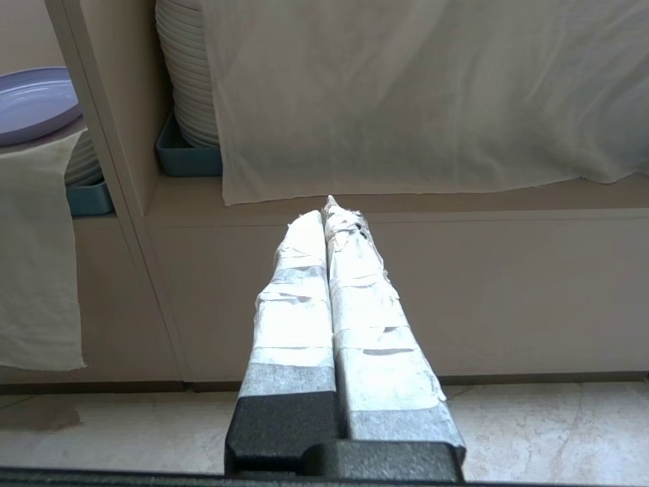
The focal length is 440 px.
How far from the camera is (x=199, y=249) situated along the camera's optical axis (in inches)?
20.63

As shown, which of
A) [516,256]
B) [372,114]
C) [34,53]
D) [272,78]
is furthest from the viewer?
[34,53]

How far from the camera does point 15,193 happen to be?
1.491ft

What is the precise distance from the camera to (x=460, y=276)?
584mm

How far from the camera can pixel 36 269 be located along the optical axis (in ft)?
1.637

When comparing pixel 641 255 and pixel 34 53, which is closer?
pixel 641 255

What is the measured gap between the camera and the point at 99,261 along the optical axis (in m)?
0.525

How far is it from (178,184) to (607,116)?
1.736ft

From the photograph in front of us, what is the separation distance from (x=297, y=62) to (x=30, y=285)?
42.1cm

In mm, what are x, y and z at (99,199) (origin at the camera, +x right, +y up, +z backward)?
(-259, 50, -476)

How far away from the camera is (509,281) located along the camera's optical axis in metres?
0.597

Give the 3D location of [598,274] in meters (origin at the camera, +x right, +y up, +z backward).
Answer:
(0.361, -0.041, -0.602)

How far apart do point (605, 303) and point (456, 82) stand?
1.283ft

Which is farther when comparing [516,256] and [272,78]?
[516,256]

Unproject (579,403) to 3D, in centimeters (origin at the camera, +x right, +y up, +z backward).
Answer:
(42.5, -26.8, -75.6)

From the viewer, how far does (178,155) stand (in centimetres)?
53.1

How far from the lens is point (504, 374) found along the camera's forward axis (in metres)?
0.740

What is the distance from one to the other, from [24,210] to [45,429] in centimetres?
43.9

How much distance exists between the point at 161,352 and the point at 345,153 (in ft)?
1.354

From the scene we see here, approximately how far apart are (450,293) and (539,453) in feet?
1.047

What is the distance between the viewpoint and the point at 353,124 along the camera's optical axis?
1.726 feet

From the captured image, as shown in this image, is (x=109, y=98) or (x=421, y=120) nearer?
(x=109, y=98)

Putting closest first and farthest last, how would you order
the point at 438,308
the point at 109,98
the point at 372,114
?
the point at 109,98, the point at 372,114, the point at 438,308
